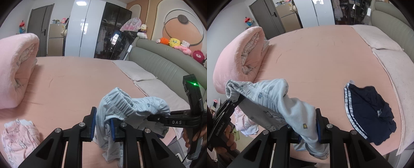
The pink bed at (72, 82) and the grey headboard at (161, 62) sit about 109 centimeters from each other.
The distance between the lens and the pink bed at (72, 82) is 58 centimeters.
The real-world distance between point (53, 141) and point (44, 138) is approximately 30 centimeters.
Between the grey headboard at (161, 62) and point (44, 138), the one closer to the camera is point (44, 138).
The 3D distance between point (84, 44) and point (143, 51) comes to 131 centimeters.
